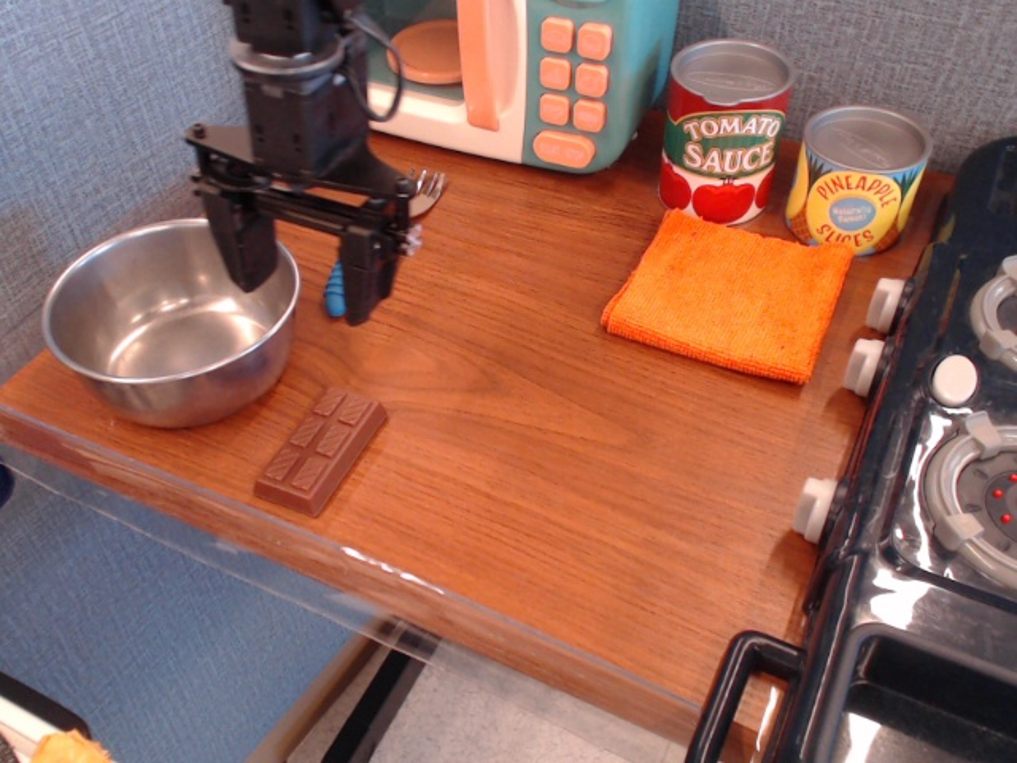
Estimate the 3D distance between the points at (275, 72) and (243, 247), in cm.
9.3
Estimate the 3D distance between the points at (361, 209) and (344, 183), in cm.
1.3
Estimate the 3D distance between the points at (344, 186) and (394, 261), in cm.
4.7
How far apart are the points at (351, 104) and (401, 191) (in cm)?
4.5
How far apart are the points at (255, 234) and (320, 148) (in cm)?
6.6
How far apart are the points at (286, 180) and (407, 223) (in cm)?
4.9
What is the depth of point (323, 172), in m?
0.37
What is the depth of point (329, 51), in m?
0.35
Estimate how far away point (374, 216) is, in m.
0.37
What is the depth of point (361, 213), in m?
0.38
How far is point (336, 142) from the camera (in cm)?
37.5
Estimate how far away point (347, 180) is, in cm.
36.8
